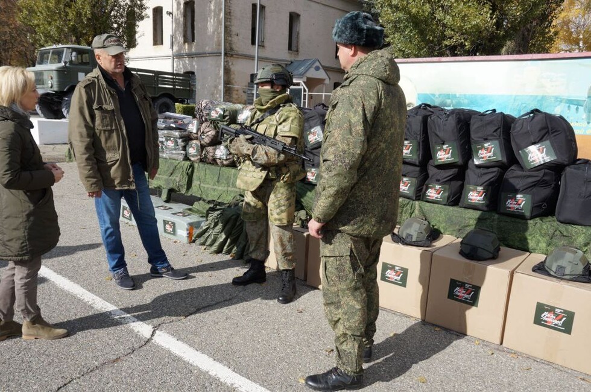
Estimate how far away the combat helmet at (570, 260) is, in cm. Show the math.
Endpoints: (544, 266), (590, 266)
Physical span: about 32.5 cm
Span in pixels = 590 - 544 = 46 px
Focal length: about 440 px
Depth = focal length * physical span / span in pixels = 440 * 32.5 / 46 = 310.9 cm
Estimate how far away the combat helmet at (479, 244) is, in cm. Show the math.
Endpoints: (460, 244), (500, 244)
Physical span: about 31.4 cm
Span in pixels = 500 - 460 = 40 px
Depth = focal length * physical span / span in pixels = 440 * 31.4 / 40 = 345.4 cm
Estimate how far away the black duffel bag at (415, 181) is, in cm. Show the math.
Endpoints: (412, 165), (412, 200)
Physical span: about 35.0 cm
Span in pixels = 200 - 165 = 35 px
Depth = focal length * physical span / span in pixels = 440 * 35.0 / 35 = 440.0 cm
